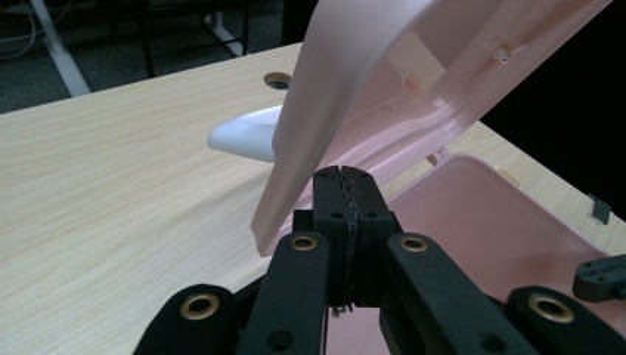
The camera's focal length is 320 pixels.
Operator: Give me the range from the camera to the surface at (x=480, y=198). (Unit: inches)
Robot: 11.4 inches
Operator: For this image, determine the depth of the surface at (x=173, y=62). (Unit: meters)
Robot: 1.494 meters
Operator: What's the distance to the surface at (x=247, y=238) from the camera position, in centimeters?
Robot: 32.9 centimeters
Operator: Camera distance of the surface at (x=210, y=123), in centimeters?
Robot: 42.6 centimeters
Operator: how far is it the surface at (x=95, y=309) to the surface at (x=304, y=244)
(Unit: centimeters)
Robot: 27.6 centimeters
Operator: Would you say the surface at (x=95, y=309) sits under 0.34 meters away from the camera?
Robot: yes
